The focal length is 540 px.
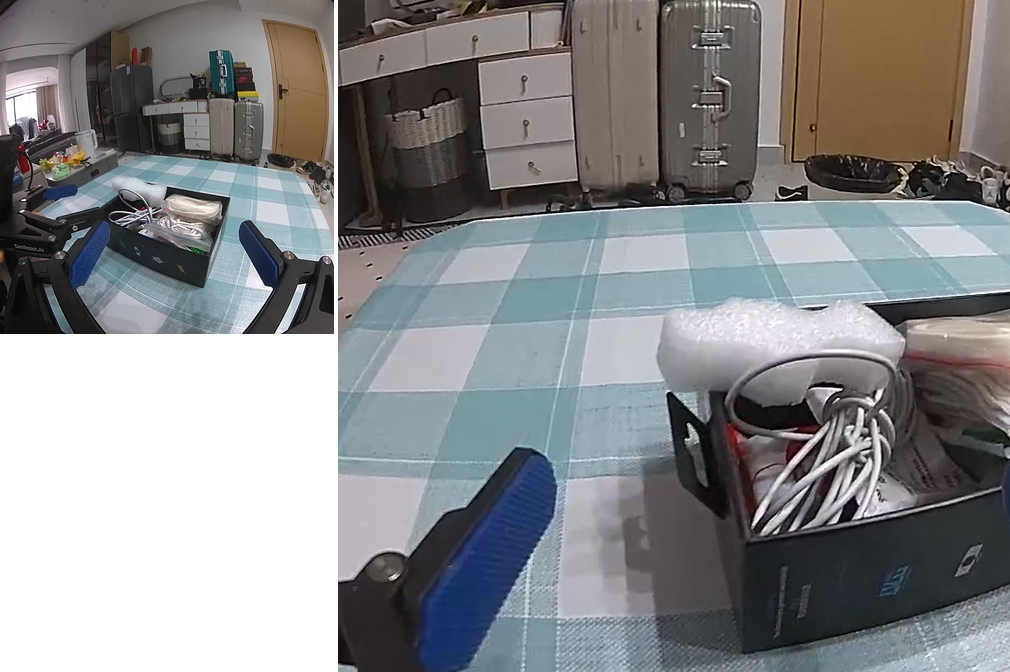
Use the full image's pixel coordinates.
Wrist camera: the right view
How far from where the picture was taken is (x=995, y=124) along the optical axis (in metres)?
2.017

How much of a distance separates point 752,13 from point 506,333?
1614mm

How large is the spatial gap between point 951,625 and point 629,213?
487 millimetres

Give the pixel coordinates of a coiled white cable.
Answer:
[837,459]

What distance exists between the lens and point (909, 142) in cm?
227.9

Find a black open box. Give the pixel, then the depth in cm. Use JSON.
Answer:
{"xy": [872, 576], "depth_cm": 14.6}

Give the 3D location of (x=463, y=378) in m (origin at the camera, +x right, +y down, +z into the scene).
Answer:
(-0.134, 0.028, 0.320)

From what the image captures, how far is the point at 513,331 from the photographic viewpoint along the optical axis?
14.43 inches

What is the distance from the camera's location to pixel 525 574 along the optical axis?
20.2 cm

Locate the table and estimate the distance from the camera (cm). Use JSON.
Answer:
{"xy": [506, 328], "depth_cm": 36.9}

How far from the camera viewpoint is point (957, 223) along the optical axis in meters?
0.509

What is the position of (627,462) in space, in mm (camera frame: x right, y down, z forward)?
(-24, 62, 257)

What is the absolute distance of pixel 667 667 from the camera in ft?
0.546

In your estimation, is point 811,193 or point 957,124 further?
point 957,124

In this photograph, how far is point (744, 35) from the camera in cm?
157.2

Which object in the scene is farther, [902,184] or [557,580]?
[902,184]

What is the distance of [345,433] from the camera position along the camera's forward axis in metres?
0.274

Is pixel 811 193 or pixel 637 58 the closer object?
pixel 811 193

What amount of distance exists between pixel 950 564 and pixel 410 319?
1.274 ft

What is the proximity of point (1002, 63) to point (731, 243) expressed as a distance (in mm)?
2275
